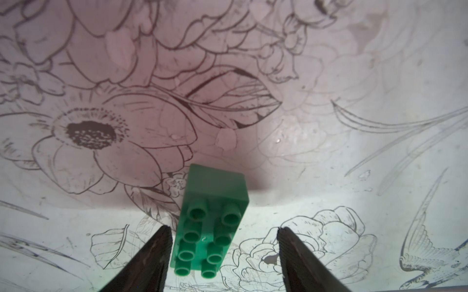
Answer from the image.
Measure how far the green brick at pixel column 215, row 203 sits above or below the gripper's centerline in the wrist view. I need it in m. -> 0.027 up
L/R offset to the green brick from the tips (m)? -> 0.006 left
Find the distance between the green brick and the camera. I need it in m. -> 0.080
